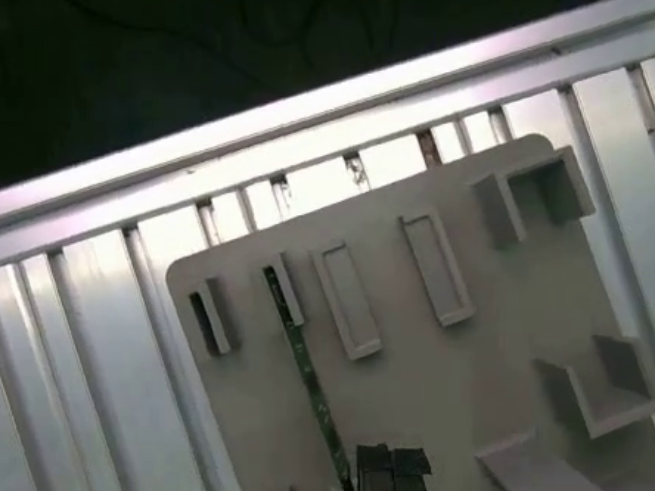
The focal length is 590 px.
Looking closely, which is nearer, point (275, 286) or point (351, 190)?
point (275, 286)

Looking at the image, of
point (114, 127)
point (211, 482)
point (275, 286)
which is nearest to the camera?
point (275, 286)

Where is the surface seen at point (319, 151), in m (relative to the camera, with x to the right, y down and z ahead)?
(-0.004, -0.049, 0.304)

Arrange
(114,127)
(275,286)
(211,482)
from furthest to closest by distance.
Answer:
(114,127) → (211,482) → (275,286)

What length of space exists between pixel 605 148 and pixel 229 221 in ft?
0.662

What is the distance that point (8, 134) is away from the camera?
114.5cm

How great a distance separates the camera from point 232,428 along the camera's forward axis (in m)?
0.291

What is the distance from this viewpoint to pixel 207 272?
11.58 inches

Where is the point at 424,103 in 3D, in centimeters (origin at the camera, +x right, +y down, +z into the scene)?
(5.1, -7.5, 30.6)

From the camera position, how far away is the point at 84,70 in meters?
1.148

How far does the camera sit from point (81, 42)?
1.150 meters

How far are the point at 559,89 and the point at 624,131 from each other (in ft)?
0.135

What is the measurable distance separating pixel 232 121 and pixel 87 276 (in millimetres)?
108

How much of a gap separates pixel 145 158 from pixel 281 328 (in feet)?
0.366

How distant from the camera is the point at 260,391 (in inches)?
11.49

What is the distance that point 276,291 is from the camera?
273 mm

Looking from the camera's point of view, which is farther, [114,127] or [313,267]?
[114,127]

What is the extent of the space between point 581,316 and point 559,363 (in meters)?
0.027

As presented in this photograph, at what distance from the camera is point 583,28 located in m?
0.305

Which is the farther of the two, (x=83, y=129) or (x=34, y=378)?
(x=83, y=129)

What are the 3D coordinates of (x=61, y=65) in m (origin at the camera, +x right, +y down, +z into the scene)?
(-0.516, -0.349, 1.149)

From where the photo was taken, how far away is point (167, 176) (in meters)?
0.308

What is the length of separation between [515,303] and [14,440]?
0.859 feet
